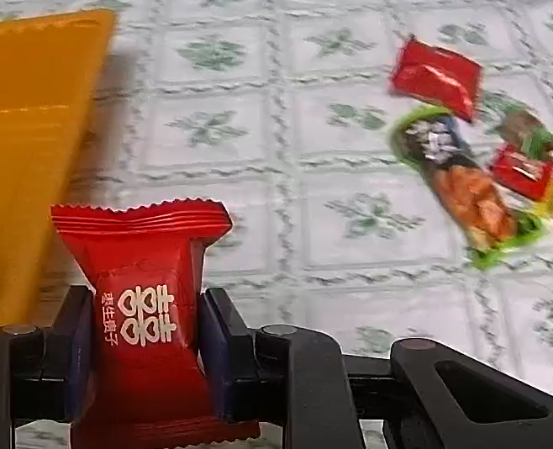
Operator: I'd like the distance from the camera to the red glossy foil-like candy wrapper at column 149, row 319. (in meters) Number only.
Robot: 0.129
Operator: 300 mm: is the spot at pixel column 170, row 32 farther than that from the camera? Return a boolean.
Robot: True
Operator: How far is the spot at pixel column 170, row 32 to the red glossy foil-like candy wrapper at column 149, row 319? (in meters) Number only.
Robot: 0.417
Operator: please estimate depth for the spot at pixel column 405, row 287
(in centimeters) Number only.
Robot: 32.5
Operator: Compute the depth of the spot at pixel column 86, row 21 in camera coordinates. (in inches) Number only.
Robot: 16.3
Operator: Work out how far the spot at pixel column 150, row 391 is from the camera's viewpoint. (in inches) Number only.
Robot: 4.9
